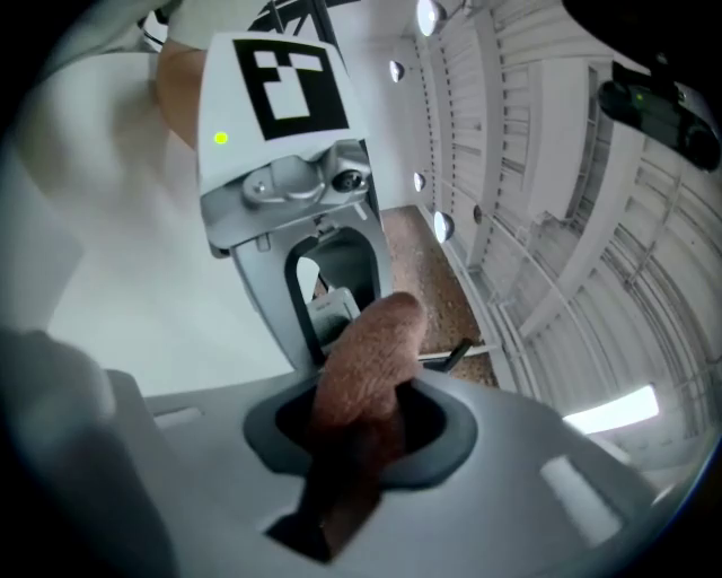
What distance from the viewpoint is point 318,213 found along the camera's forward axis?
0.323 ft

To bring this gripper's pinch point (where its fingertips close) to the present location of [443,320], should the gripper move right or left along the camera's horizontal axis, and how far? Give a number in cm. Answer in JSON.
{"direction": "right", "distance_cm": 144.7}

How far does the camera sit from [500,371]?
6.408 feet

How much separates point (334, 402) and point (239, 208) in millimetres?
108

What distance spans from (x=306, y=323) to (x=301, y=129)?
112mm

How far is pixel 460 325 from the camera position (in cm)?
268.3

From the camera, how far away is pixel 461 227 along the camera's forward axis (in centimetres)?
392.0

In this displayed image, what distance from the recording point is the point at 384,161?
198.23 inches

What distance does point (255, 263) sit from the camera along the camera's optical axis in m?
0.080

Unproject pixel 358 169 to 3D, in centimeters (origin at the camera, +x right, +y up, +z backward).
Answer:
(-0.3, 6.1, -8.3)

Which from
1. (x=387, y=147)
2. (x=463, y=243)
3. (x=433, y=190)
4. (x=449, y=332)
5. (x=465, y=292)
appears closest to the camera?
(x=449, y=332)

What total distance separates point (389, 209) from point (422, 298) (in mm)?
4515

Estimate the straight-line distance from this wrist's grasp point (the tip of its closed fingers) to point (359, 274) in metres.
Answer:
0.071

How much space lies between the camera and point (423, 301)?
3211mm

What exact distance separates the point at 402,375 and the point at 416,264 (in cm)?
411.9

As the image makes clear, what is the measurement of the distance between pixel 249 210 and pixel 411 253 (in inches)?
176.18

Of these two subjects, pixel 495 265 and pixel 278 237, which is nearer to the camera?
pixel 278 237

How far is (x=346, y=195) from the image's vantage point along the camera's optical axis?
9.8 cm

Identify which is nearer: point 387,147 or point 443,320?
point 443,320

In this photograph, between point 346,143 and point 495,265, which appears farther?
point 495,265

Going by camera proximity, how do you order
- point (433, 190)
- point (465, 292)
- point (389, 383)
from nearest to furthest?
point (389, 383) → point (465, 292) → point (433, 190)

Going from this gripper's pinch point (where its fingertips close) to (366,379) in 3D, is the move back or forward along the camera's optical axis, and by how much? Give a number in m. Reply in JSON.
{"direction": "back", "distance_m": 0.036}

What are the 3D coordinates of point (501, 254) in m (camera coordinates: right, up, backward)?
(2.422, 0.480, -2.490)

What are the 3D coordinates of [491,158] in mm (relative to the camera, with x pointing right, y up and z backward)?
(1921, 1855, -1855)

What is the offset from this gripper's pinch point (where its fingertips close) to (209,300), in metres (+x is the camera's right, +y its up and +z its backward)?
(-0.205, 0.027, -0.080)

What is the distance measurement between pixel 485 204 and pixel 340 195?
334.9cm

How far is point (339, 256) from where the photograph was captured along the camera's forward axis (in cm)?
14.9
